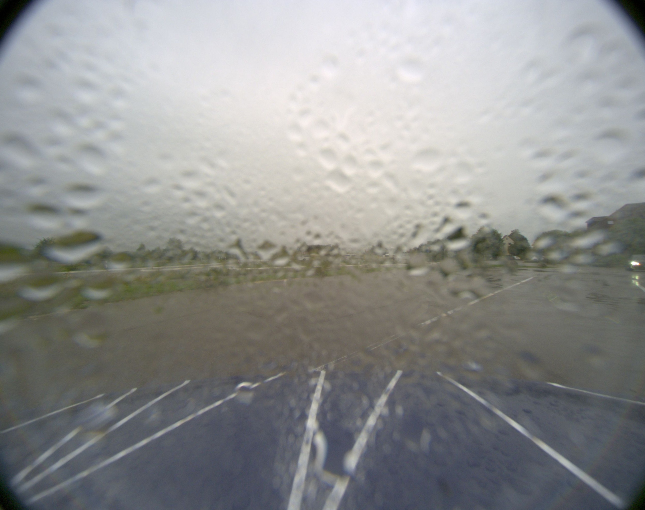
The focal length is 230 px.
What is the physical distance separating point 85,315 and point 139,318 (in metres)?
1.66

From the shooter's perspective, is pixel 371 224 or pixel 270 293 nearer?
pixel 270 293

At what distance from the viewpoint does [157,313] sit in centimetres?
606

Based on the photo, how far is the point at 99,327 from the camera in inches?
195

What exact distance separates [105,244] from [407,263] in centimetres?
4889

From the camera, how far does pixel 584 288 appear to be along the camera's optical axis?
981 cm

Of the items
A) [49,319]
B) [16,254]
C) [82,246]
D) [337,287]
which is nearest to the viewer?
[49,319]

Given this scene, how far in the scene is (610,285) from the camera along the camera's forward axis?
11019 millimetres

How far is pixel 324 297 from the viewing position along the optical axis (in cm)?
817

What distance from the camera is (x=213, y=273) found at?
910 inches

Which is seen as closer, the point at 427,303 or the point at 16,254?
the point at 427,303

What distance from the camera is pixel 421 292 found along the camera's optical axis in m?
9.22

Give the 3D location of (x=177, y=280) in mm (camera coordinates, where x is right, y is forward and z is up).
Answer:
(-12683, 19665, -1997)

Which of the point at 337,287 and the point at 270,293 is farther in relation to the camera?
the point at 337,287

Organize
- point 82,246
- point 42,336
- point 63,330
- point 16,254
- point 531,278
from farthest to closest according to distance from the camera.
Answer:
point 16,254
point 82,246
point 531,278
point 63,330
point 42,336

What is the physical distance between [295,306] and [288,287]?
12.2 feet

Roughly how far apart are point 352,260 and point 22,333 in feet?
143

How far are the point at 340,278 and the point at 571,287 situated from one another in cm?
1082

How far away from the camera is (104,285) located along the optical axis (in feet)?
28.6

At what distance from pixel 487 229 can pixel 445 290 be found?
27.9 m

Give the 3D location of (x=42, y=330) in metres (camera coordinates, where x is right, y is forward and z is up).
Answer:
(-5.85, 4.72, -1.52)

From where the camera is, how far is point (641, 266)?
18.7 meters

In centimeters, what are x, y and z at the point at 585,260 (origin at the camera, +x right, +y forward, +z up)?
(4191, 3621, -46)
